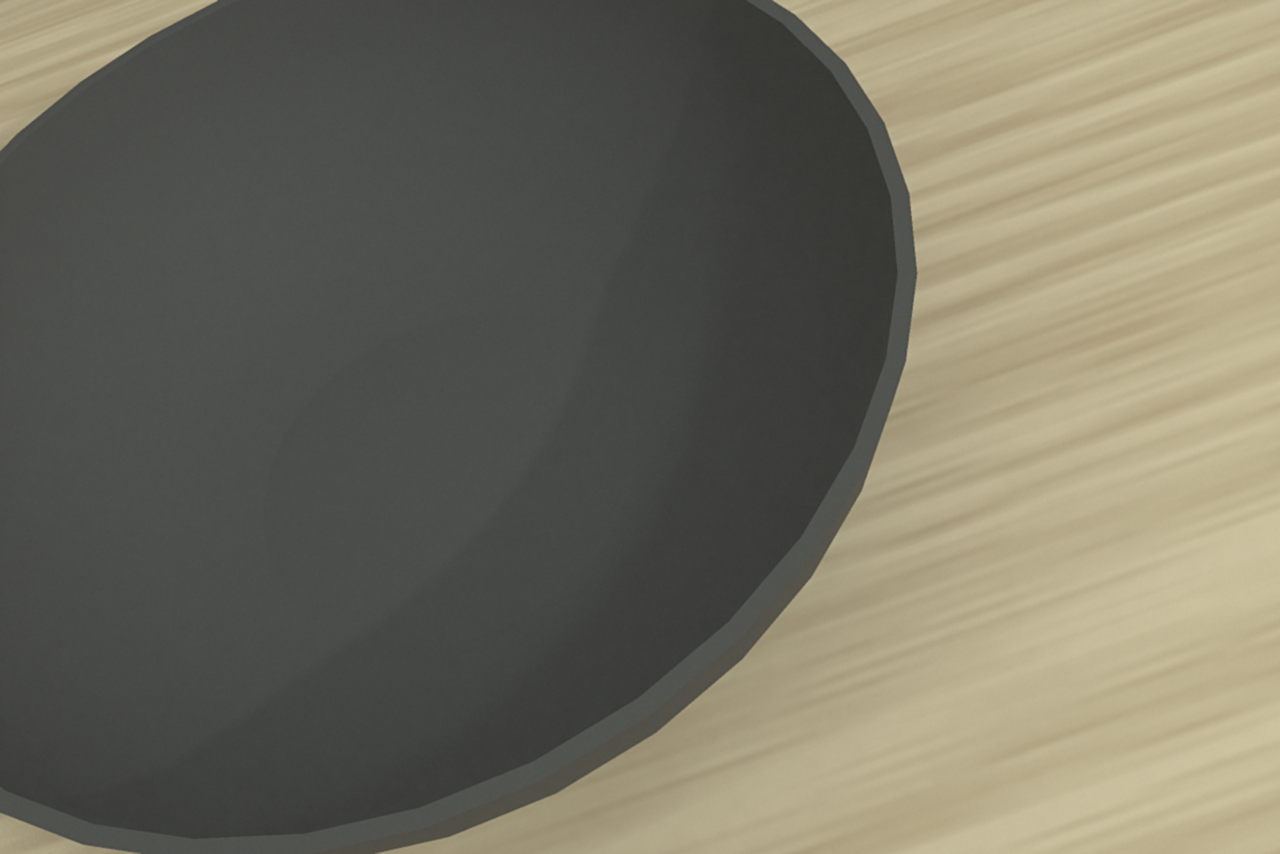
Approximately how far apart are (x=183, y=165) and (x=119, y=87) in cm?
2.1

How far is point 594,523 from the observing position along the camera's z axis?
0.279 meters

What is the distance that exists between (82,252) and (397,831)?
6.52 inches

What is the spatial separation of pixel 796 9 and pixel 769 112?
0.085 m

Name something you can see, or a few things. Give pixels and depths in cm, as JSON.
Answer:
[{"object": "bowl", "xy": [421, 403], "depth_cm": 30.5}]

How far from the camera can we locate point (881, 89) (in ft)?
1.089

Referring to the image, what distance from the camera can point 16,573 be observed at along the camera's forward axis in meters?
0.273

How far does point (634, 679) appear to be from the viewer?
24.3cm

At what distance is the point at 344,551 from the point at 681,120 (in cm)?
10.9

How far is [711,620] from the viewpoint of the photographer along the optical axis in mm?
242

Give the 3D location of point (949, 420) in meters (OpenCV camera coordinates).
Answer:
(0.059, -0.001, 0.280)

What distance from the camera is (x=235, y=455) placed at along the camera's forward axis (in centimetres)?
30.6

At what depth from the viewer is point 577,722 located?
24.0 centimetres

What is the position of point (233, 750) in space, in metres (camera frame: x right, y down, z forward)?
(-0.070, 0.056, 0.254)

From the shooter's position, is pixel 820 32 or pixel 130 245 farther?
pixel 820 32

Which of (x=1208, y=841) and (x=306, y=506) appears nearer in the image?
(x=1208, y=841)

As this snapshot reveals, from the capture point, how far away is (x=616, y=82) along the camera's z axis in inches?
11.99

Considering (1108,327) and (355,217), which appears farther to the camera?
(355,217)
